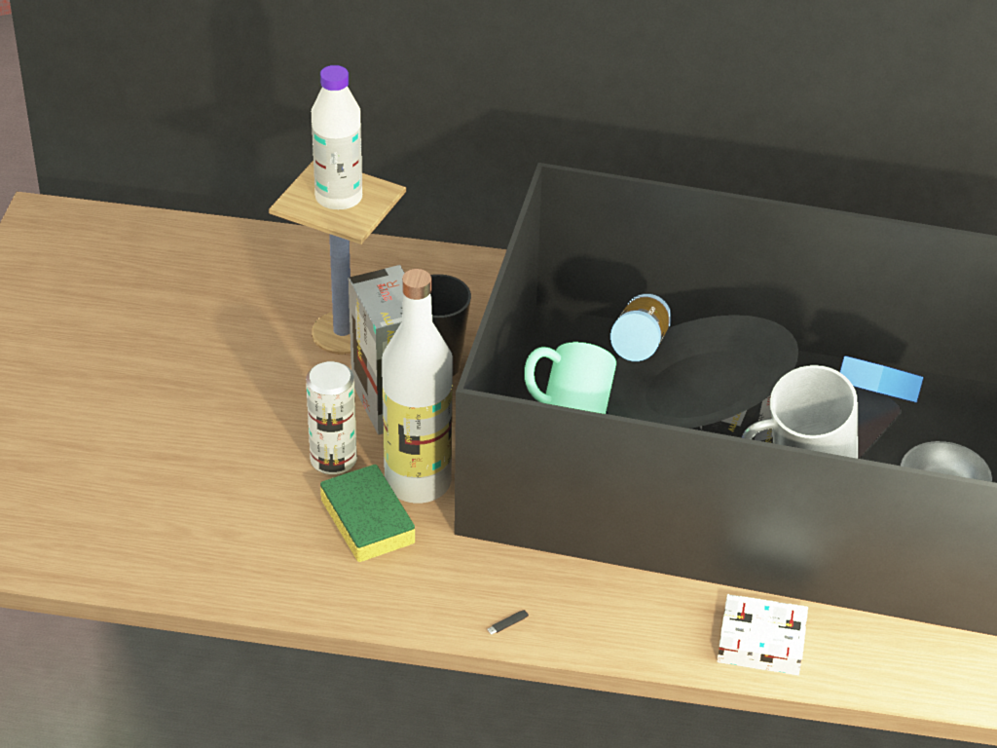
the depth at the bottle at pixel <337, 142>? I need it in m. 2.44 m
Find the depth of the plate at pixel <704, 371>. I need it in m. 2.46 m
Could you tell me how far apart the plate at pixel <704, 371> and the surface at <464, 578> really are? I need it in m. 0.36 m
